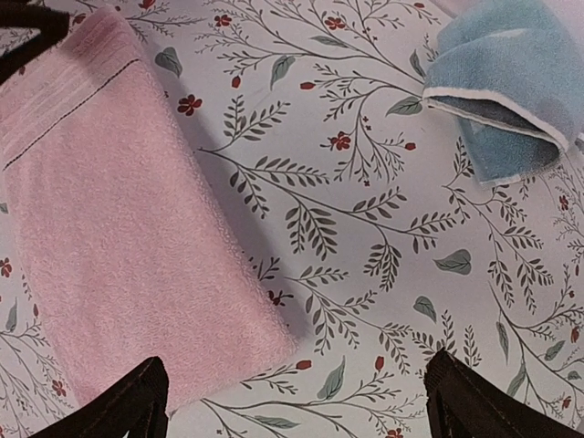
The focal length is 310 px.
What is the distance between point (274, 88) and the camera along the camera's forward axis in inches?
8.07

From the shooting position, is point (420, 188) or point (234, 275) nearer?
point (234, 275)

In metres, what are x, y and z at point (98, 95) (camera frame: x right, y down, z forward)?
(-0.141, -0.088, 0.183)

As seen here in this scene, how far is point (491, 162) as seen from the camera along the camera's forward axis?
0.204 m

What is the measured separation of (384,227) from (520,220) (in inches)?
4.89

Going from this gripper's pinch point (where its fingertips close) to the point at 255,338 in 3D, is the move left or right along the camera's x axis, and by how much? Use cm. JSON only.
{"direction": "left", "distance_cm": 2.3}

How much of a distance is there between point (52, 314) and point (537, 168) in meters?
0.372

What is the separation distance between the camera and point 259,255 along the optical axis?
190mm

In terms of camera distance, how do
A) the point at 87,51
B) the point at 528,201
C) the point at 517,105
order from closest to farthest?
the point at 517,105 < the point at 87,51 < the point at 528,201

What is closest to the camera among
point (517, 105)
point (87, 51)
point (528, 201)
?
point (517, 105)

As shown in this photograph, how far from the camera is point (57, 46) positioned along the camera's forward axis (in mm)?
196

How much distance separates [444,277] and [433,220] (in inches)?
1.60

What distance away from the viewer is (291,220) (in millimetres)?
194

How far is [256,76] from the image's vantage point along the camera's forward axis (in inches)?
8.09

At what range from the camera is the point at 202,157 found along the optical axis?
0.195 m

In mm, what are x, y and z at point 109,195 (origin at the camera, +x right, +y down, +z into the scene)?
(-116, -13, 173)

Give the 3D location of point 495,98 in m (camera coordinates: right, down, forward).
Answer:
(0.129, -0.076, 0.161)

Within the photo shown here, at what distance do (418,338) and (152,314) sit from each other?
0.171 metres

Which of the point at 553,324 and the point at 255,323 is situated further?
the point at 553,324

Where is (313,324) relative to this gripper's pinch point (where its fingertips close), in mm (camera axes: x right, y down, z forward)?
(11, 15, 92)

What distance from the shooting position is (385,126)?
0.206 m

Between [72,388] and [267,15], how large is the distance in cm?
31.6

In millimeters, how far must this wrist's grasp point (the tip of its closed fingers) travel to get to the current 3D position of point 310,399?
109

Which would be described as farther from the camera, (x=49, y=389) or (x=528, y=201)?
(x=528, y=201)

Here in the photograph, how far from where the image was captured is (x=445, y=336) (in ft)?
0.622

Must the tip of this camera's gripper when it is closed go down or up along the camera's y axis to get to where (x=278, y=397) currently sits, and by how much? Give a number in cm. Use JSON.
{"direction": "down", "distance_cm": 6.4}

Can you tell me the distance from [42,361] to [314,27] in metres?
0.338
